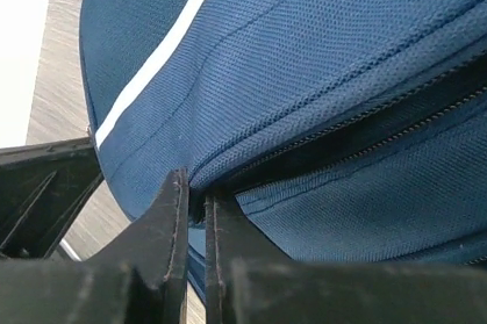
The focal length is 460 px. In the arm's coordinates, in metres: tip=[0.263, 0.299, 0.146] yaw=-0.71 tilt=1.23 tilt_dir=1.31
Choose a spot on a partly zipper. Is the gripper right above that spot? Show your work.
Partly zipper: pixel (357, 137)
Where the gripper would land: (198, 185)
Error right in the picture: about 0.045 m
Error up in the picture: about 0.014 m
Picture right, in the arm's axes = (cos(yaw), sin(yaw)) = (cos(-0.71), sin(-0.71)) = (0.758, -0.652)
Picture up, in the arm's axes = (-sin(yaw), cos(yaw)) = (0.652, 0.758)
Move = error right * picture right + error up * picture up = 0.045 * (0.758, -0.652) + 0.014 * (0.652, 0.758) = (0.043, -0.019) m
Target = tip + move = (0.263, 0.299) + (0.043, -0.019) = (0.306, 0.280) m
Distance to move = sqrt(0.043^2 + (-0.019)^2) = 0.047 m
Lined up (within 0.02 m)? 0.047 >= 0.02, so no
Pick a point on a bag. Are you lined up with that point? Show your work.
Bag: pixel (346, 47)
Where the gripper would land: (198, 185)
Error right in the picture: about 0.053 m
Error up in the picture: about 0.035 m
Picture right, in the arm's axes = (cos(yaw), sin(yaw)) = (cos(-0.71), sin(-0.71)) = (0.758, -0.652)
Picture up, in the arm's axes = (-sin(yaw), cos(yaw)) = (0.652, 0.758)
Move = error right * picture right + error up * picture up = 0.053 * (0.758, -0.652) + 0.035 * (0.652, 0.758) = (0.063, -0.008) m
Target = tip + move = (0.263, 0.299) + (0.063, -0.008) = (0.326, 0.291) m
Distance to move = sqrt(0.063^2 + (-0.008)^2) = 0.064 m
Lined up (within 0.02 m)? 0.064 >= 0.02, so no
